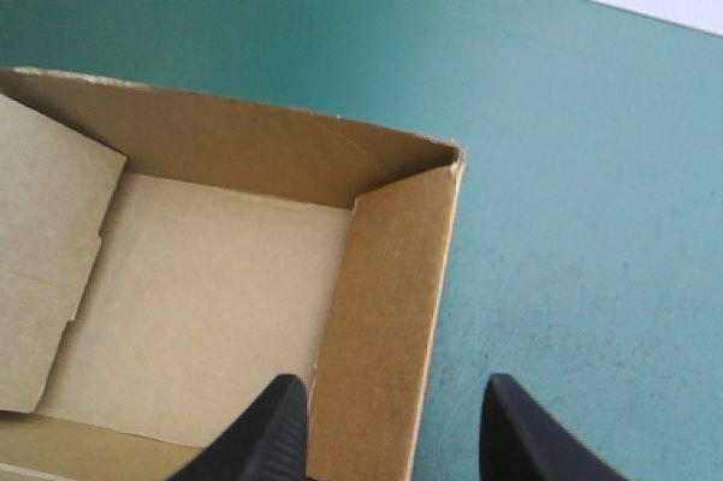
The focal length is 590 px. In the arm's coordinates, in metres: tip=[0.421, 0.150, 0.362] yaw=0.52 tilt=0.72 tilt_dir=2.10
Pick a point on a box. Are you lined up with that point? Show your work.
Box: at (201, 245)
Going straight down, the gripper lands at: (386, 449)
Error right in the image ~ -0.125 m
Error up in the image ~ 0.132 m
Image right, in the arm's axes = (cos(yaw), sin(yaw)) = (cos(0.52), sin(0.52)) = (0.868, 0.497)
Image up, in the arm's axes = (-sin(yaw), cos(yaw)) = (-0.497, 0.868)
Move = error right * image right + error up * image up = -0.125 * (0.868, 0.497) + 0.132 * (-0.497, 0.868) = (-0.174, 0.052) m
Goal = tip + move = (0.421, 0.150) + (-0.174, 0.052) = (0.247, 0.202) m
Distance to move = sqrt((-0.174)**2 + 0.052**2) = 0.182 m
Lined up (within 0.02 m)? 0.182 >= 0.02, so no
